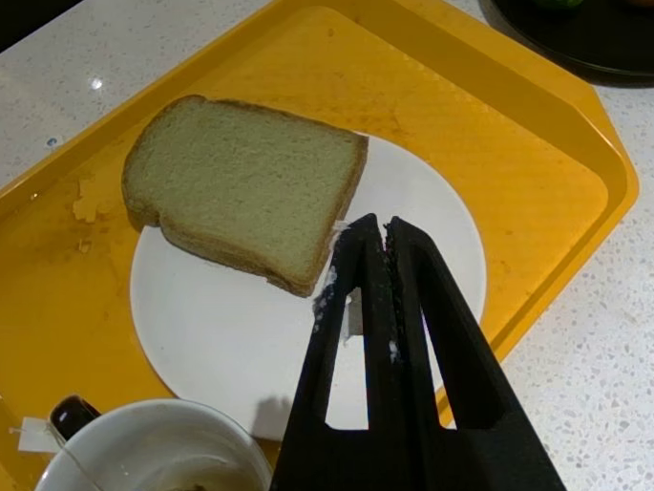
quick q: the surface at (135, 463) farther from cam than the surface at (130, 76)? nope
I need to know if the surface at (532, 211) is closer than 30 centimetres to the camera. nope
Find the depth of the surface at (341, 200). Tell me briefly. It's 37.8 centimetres away.
